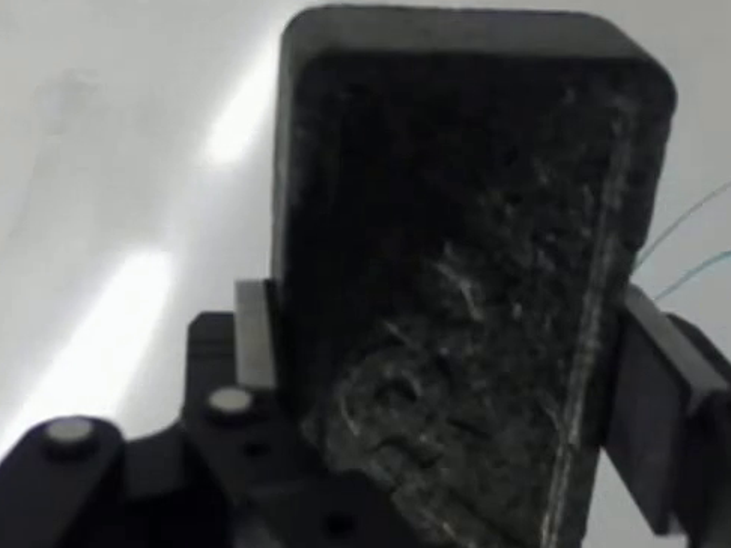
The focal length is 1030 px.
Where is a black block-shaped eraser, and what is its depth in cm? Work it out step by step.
Location: (471, 172)
Opposite edges: (271, 254), (621, 304)
Size in the image = √((621 − 271)² + (304 − 254)²) = 354 px
Real size ≈ 4.9 cm
Depth = focal length × real size / size in the image = 1030 × 4.9 / 354 = 14.3 cm
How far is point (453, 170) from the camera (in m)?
0.14
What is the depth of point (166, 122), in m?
0.34
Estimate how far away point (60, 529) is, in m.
0.10
